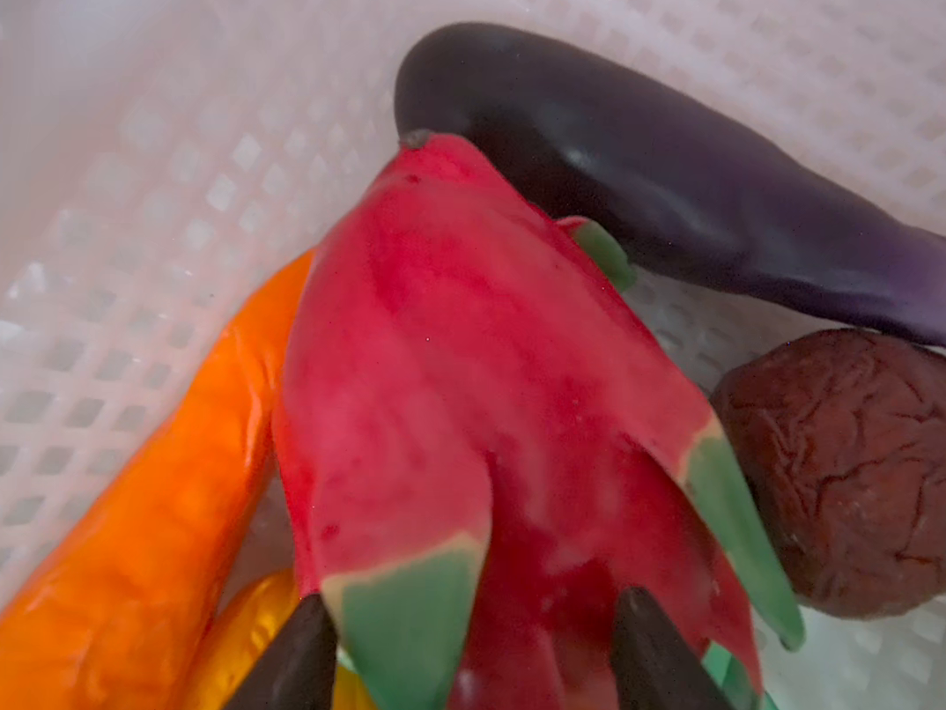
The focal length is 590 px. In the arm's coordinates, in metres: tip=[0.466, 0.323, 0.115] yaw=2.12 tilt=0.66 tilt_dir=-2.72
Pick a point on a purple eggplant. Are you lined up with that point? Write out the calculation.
Purple eggplant: at (698, 188)
Where the gripper would land if lowered vertically: (470, 621)
Offset right in the picture: about 0.059 m
Offset up in the picture: about 0.080 m
Picture right, in the arm's axes = (cos(yaw), sin(yaw)) = (cos(2.12), sin(2.12)) = (-0.522, 0.853)
Picture up, in the arm's axes = (-sin(yaw), cos(yaw)) = (-0.853, -0.522)
Move = offset right * picture right + offset up * picture up = 0.059 * (-0.522, 0.853) + 0.080 * (-0.853, -0.522) = (-0.099, 0.009) m
Target = tip + move = (0.466, 0.323) + (-0.099, 0.009) = (0.367, 0.332) m
Distance to move = sqrt((-0.099)^2 + 0.009^2) = 0.099 m
Lined up (within 0.02 m)? 0.099 >= 0.02, so no
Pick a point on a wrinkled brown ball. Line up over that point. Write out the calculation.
Wrinkled brown ball: at (872, 472)
Where the gripper would land if lowered vertically: (470, 621)
Offset right in the picture: about 0.095 m
Offset up in the picture: about 0.017 m
Picture right, in the arm's axes = (cos(yaw), sin(yaw)) = (cos(2.12), sin(2.12)) = (-0.522, 0.853)
Picture up, in the arm's axes = (-sin(yaw), cos(yaw)) = (-0.853, -0.522)
Move = offset right * picture right + offset up * picture up = 0.095 * (-0.522, 0.853) + 0.017 * (-0.853, -0.522) = (-0.064, 0.072) m
Target = tip + move = (0.466, 0.323) + (-0.064, 0.072) = (0.402, 0.395) m
Distance to move = sqrt((-0.064)^2 + 0.072^2) = 0.096 m
Lined up before moving (within 0.02 m)? 0.096 >= 0.02, so no
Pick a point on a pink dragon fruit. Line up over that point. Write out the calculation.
Pink dragon fruit: at (451, 399)
Where the gripper would land if lowered vertically: (470, 621)
Offset right in the picture: about -0.004 m
Offset up in the picture: about 0.033 m
Picture right, in the arm's axes = (cos(yaw), sin(yaw)) = (cos(2.12), sin(2.12)) = (-0.522, 0.853)
Picture up, in the arm's axes = (-sin(yaw), cos(yaw)) = (-0.853, -0.522)
Move = offset right * picture right + offset up * picture up = -0.004 * (-0.522, 0.853) + 0.033 * (-0.853, -0.522) = (-0.026, -0.021) m
Target = tip + move = (0.466, 0.323) + (-0.026, -0.021) = (0.440, 0.302) m
Distance to move = sqrt((-0.026)^2 + (-0.021)^2) = 0.033 m
Lined up before moving (within 0.02 m)? 0.033 >= 0.02, so no
